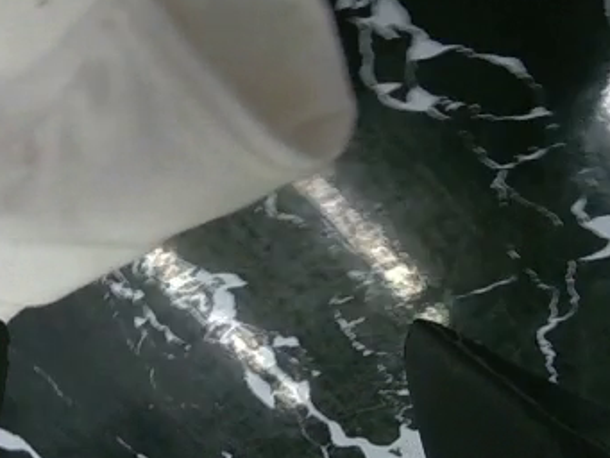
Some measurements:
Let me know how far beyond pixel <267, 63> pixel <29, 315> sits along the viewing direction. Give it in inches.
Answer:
3.0
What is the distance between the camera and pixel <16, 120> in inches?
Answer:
7.1
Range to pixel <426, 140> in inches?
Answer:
6.8
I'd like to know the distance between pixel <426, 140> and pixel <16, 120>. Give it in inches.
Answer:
4.2
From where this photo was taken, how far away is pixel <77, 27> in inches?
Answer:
6.9
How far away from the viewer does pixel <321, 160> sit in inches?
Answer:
6.0
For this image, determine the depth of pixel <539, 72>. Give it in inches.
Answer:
6.3
